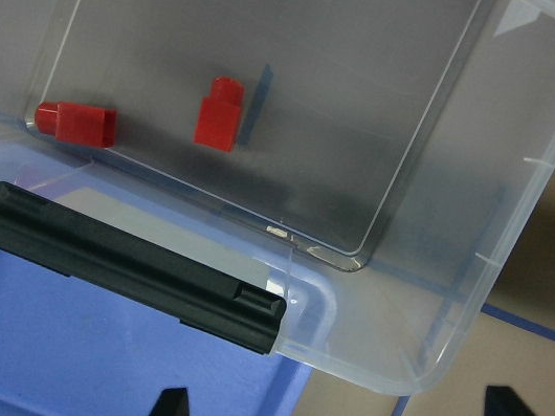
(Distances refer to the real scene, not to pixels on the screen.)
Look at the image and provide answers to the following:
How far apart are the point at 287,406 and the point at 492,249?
257 mm

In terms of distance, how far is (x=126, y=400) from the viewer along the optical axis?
46.8cm

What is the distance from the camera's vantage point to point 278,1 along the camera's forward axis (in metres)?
0.412

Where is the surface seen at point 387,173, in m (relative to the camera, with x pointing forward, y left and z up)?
(0.433, -0.100, 0.031)

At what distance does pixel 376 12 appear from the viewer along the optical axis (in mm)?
413

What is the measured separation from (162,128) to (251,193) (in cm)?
9.5

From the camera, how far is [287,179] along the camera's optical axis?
0.435 meters

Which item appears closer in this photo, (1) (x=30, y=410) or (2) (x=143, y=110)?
(2) (x=143, y=110)

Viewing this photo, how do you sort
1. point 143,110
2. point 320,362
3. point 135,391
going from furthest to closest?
point 135,391, point 143,110, point 320,362

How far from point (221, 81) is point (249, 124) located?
0.047 metres

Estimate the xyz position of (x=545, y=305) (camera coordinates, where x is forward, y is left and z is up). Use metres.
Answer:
(0.454, -0.259, -0.094)

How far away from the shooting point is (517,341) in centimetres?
45.9

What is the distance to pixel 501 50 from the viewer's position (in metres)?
0.386

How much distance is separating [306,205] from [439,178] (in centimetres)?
12.4

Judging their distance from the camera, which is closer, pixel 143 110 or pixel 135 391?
pixel 143 110

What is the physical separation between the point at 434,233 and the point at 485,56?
0.160 metres

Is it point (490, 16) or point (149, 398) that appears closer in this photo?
point (490, 16)

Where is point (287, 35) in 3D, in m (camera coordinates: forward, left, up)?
(0.416, -0.009, 0.147)

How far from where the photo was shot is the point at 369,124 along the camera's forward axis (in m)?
0.427

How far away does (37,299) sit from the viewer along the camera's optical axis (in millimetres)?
454

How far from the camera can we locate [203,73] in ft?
1.382

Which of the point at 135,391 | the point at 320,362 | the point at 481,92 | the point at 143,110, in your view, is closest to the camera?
the point at 320,362

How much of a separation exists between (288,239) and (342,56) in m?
0.168
